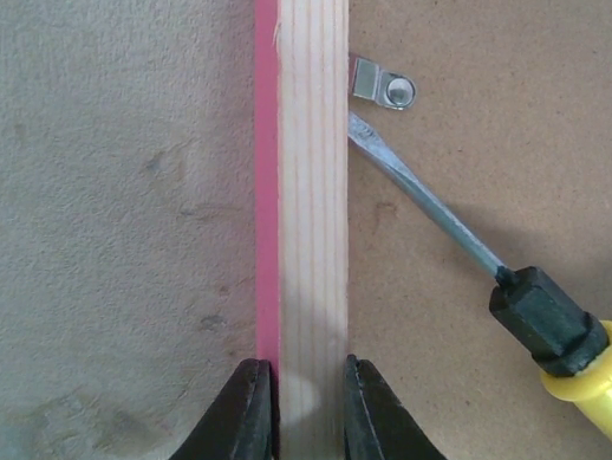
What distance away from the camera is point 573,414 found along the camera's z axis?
4.95 inches

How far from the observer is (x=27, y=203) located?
88mm

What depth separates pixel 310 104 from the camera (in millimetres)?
85

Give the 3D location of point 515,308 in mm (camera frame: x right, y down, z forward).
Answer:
(40, 15, 88)

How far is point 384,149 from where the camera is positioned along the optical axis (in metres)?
0.10

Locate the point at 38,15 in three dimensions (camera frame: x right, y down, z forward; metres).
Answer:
(-0.051, -0.041, 0.087)

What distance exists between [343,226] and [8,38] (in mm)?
73

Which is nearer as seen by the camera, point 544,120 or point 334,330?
point 334,330

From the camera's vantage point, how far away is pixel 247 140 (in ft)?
0.33

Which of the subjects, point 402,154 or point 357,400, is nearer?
point 357,400

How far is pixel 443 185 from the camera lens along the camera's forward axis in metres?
0.11

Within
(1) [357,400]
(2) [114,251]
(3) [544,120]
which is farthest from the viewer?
(3) [544,120]

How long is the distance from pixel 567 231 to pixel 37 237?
0.12 meters

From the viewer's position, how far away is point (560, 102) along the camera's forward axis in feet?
0.38

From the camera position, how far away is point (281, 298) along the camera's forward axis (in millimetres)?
85

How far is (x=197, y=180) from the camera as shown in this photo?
98 mm

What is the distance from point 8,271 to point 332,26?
0.08 metres

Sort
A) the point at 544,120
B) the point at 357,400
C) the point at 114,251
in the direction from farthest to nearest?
the point at 544,120
the point at 114,251
the point at 357,400

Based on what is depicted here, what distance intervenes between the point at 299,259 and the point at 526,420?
82 millimetres

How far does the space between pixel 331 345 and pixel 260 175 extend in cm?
3.7

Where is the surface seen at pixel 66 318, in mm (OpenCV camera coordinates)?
(-48, 18, 92)

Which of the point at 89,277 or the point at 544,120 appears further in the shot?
the point at 544,120

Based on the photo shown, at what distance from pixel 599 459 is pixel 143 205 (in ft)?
0.46
